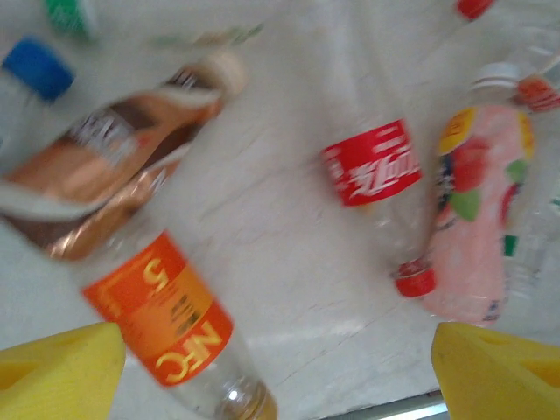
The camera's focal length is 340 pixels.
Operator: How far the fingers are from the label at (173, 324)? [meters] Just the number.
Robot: 0.108
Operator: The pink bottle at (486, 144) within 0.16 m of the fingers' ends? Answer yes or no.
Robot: no
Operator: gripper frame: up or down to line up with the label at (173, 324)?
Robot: down
